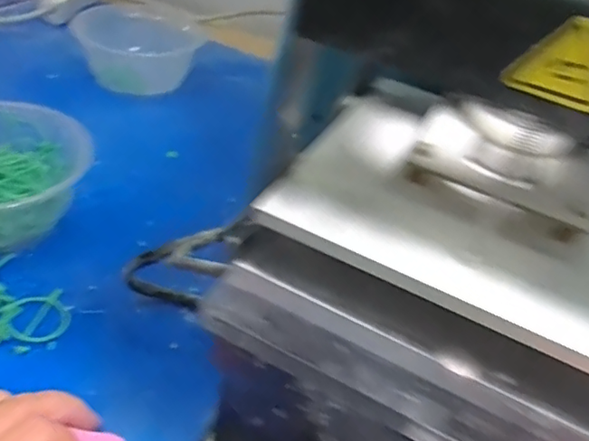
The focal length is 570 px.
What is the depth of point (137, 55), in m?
0.59
